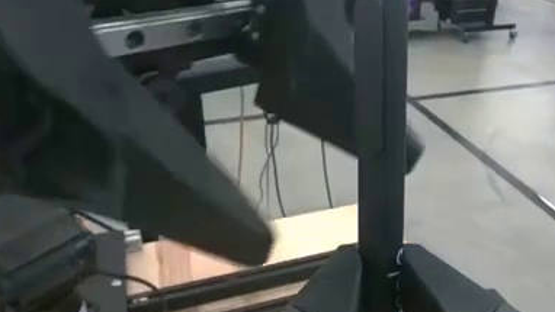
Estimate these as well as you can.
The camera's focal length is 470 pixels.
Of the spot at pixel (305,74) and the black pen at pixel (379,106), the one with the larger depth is the spot at pixel (305,74).
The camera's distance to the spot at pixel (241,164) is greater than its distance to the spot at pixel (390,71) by 231.7 centimetres.
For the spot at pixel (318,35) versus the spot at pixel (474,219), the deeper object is the spot at pixel (474,219).
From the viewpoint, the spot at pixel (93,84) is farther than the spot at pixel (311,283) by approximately 2.3 centimetres.
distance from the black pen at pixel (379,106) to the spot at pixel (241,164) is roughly 232.4 centimetres
